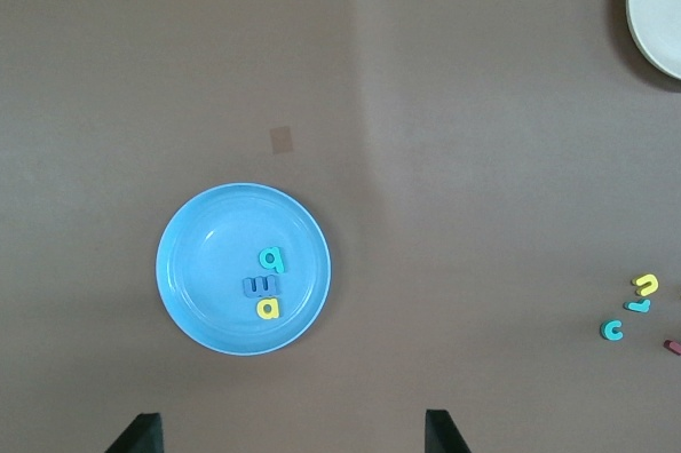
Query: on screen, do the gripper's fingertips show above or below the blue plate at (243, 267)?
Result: Below.
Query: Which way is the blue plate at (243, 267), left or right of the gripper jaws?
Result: Left.
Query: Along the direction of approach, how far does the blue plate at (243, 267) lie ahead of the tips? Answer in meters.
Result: Around 0.362 m.
